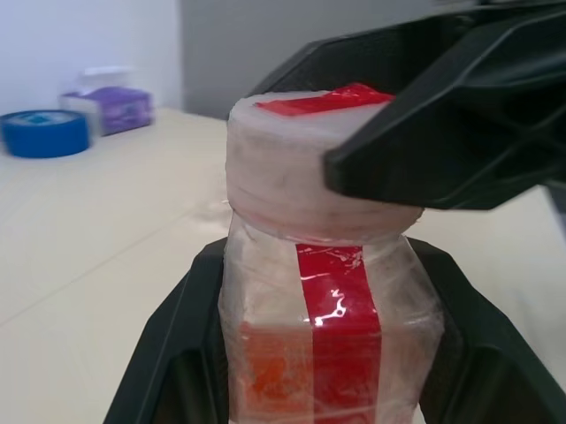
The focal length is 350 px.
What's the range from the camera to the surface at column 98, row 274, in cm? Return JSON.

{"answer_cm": 28.2}

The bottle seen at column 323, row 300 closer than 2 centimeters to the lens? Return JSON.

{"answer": false}

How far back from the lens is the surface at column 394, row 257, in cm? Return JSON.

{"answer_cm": 6.6}

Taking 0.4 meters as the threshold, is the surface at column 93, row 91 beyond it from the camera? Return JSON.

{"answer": true}

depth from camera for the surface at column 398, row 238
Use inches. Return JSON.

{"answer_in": 2.6}

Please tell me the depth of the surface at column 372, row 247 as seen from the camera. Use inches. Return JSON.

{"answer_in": 2.5}

